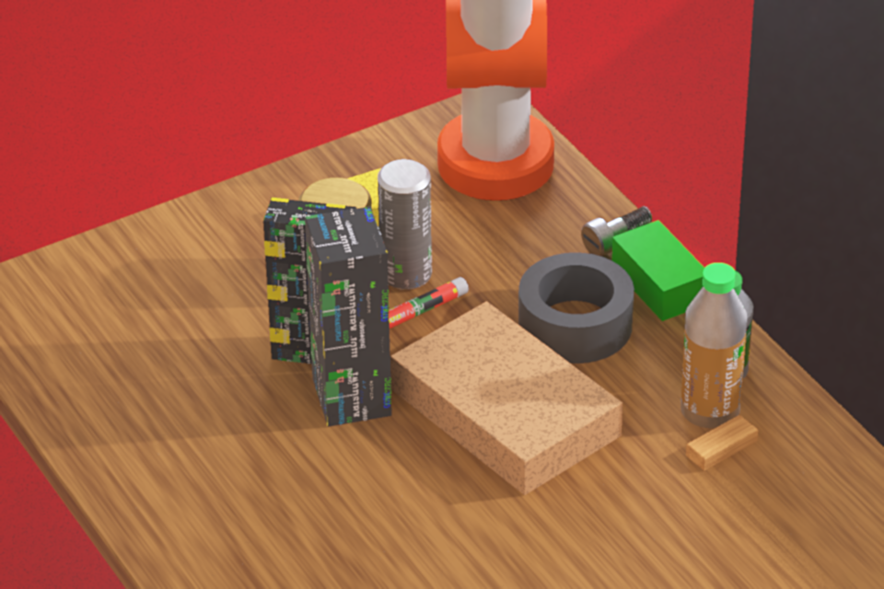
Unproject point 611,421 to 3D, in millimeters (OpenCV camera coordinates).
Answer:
(163, 122, 2972)

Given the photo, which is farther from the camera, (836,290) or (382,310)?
(836,290)

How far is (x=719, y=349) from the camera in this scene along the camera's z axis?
2.937 meters

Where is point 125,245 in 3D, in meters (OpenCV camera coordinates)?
(-0.329, -0.051, 3.223)

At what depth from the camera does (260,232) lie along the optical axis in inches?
127.43

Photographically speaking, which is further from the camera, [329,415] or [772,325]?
[772,325]

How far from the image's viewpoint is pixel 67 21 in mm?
4655

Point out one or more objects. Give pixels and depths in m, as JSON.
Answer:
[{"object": "marker", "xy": [427, 301], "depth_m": 3.127}, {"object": "box", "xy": [505, 397], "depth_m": 2.974}]

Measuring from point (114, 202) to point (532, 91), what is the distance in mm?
640

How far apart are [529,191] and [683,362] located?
1.206ft

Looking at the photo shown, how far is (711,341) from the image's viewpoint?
9.618 ft

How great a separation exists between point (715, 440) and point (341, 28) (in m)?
1.799

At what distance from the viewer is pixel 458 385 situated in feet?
9.803

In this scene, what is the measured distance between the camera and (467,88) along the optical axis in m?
3.225

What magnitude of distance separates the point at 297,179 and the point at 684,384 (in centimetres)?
54.0

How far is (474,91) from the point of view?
3217mm

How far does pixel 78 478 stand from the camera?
2.959m

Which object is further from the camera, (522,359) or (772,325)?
(772,325)
